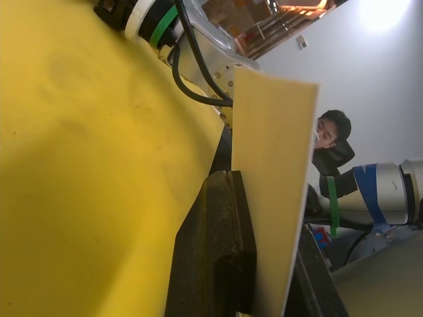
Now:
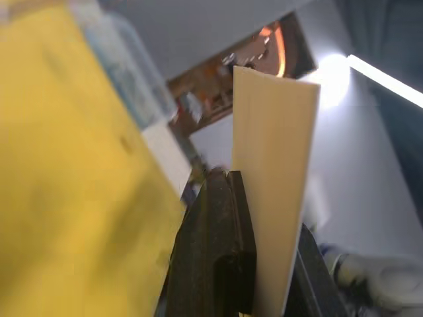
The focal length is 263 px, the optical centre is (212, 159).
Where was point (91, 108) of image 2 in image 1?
hidden
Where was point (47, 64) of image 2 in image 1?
out of view
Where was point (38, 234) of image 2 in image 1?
[64, 110]
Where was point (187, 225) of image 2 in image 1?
on the gripper
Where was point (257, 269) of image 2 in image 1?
on the gripper
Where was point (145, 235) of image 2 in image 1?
[180, 140]
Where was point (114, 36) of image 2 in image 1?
out of view
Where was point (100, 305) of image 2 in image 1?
[136, 188]
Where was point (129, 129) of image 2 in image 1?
hidden
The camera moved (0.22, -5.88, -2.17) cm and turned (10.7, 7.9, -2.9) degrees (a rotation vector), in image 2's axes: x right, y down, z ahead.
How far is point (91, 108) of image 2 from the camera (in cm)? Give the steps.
In image 1: hidden, so can't triangulate
Depth ≈ 33.8 cm
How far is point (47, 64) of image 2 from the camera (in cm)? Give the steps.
In image 1: out of view, so can't triangulate
Depth ≈ 28.8 cm
